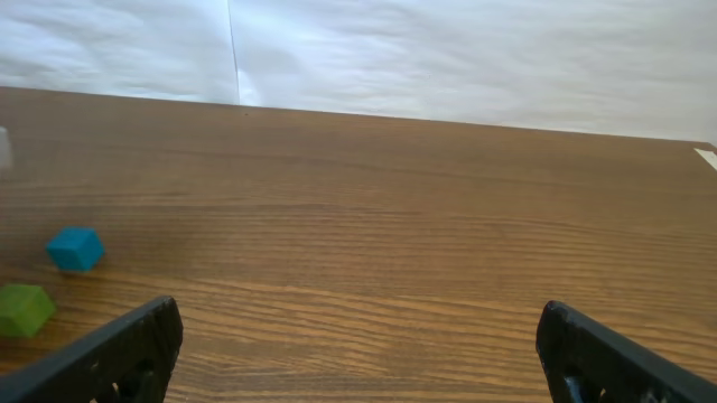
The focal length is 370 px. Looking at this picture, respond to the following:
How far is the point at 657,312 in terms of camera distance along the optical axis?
12.28 inches

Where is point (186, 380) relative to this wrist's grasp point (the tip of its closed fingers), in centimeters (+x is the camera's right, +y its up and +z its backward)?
(-11.4, -8.6, -14.4)

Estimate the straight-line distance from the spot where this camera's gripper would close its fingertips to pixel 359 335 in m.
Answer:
0.191

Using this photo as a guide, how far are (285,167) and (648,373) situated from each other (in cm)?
43.7

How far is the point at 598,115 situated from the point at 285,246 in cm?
55.3

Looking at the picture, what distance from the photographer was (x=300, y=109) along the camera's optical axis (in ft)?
2.040

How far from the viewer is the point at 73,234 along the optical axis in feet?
1.042

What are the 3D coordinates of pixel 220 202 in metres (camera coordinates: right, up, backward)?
(-0.151, 0.004, -0.404)

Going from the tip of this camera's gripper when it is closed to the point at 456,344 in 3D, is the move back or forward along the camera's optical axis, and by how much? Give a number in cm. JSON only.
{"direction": "forward", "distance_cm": 17.7}

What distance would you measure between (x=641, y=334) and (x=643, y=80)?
44.3cm

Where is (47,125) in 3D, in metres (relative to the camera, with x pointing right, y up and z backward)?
(-0.448, 0.115, -0.527)

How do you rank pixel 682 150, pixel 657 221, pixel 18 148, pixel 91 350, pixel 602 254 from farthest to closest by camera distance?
pixel 682 150 → pixel 18 148 → pixel 657 221 → pixel 602 254 → pixel 91 350

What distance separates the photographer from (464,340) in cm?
27.8

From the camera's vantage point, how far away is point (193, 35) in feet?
1.857

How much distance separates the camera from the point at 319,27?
54.7cm

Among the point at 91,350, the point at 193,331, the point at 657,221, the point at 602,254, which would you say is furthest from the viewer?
the point at 657,221

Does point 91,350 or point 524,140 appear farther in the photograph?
point 524,140

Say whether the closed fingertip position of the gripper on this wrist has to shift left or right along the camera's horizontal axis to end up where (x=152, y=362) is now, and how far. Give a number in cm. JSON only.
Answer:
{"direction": "left", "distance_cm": 4.9}

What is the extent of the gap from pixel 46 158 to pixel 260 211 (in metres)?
0.299

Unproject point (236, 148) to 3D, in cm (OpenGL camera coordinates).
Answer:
(-16.5, 7.9, -50.3)

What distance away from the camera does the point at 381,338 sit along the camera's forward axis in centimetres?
27.6

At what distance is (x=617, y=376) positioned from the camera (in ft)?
0.228

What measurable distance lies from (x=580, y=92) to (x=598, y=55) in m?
0.056

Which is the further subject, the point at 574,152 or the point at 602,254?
the point at 574,152

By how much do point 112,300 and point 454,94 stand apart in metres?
0.528

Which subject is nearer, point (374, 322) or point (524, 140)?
point (374, 322)

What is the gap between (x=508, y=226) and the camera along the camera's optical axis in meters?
0.394
